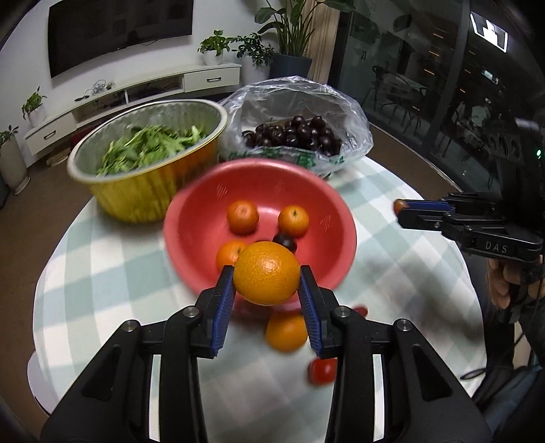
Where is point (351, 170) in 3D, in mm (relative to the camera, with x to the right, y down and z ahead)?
(172, -97, 392)

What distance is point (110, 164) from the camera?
0.854 ft

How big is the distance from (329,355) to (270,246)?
6.3 cm

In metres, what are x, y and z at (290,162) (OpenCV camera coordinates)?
(0.036, -0.081, 0.296)

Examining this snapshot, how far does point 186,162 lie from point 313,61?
249.6 centimetres

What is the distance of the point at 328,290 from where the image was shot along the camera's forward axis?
0.304 feet

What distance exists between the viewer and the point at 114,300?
0.18m

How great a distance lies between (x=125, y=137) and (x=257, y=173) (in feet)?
0.85

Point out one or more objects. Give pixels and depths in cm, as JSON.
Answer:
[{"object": "red bowl", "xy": [191, 235], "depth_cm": 21.7}, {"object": "orange", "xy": [266, 273], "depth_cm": 10.1}]

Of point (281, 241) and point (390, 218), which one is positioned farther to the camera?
point (390, 218)

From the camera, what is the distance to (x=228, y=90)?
1.78 m

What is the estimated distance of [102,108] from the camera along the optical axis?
1248mm

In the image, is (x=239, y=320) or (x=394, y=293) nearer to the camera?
(x=239, y=320)

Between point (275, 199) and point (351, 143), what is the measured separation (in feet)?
0.54

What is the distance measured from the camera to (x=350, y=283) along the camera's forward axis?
0.747 ft

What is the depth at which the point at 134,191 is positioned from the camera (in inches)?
7.93

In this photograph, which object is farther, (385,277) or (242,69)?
(242,69)

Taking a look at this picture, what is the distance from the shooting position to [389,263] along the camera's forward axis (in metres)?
0.25
